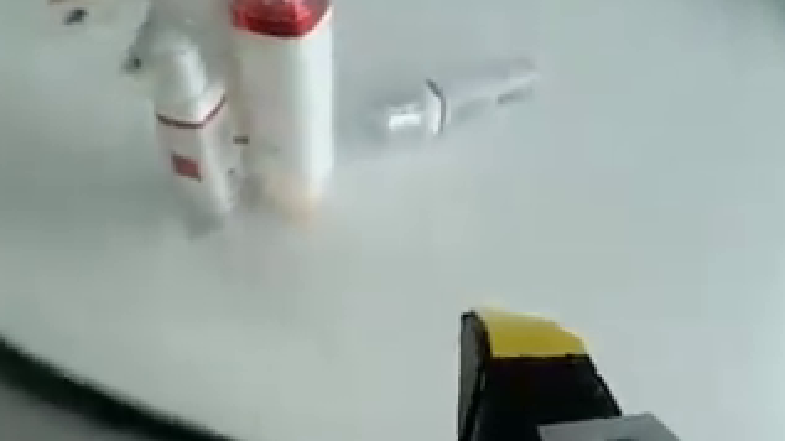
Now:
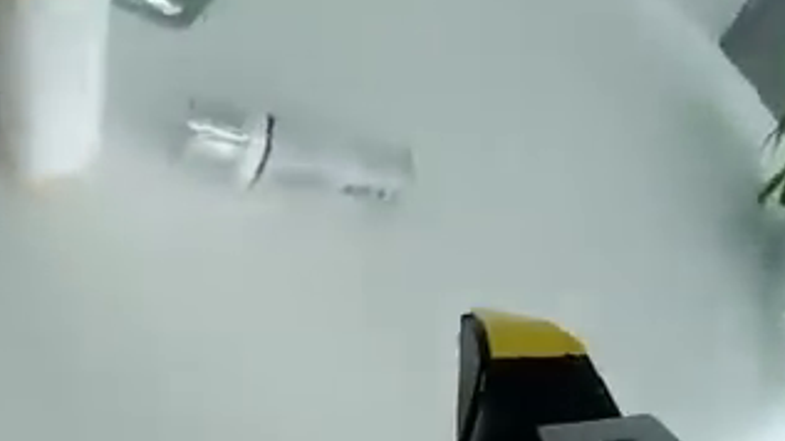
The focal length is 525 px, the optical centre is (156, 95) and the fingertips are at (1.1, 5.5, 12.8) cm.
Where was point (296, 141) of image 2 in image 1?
[456, 85]
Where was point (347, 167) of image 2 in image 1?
[494, 85]
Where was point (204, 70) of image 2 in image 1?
[363, 72]
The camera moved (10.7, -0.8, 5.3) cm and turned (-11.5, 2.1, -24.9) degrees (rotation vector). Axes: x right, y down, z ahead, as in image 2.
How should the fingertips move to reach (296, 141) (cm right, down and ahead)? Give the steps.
Match in image 1: (456, 85)
Lens distortion: too large to triangulate
Estimated depth ≈ 24.7 cm
Right of the camera ≈ 6.8 cm
Down from the camera ≈ 2.2 cm
Offset = (right, down, depth) − fingertips = (6.8, 2.2, 24.7) − (1.1, 5.5, 12.8) = (5.7, -3.3, 11.9) cm
Is that point where the fingertips would close? no
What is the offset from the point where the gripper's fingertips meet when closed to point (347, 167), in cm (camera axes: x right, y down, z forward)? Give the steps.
Match in image 1: (494, 85)
Lens distortion: too large to triangulate
Estimated depth ≈ 24.1 cm
Right of the camera ≈ 9.3 cm
Down from the camera ≈ 3.5 cm
Offset = (right, down, depth) − fingertips = (9.3, 3.5, 24.1) − (1.1, 5.5, 12.8) = (8.2, -2.0, 11.3) cm
Is that point where the fingertips would close? no
